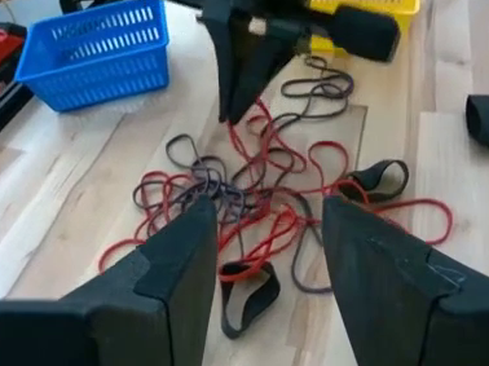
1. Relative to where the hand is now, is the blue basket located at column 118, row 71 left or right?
left
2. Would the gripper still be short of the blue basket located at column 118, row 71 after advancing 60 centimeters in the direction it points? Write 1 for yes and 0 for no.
0
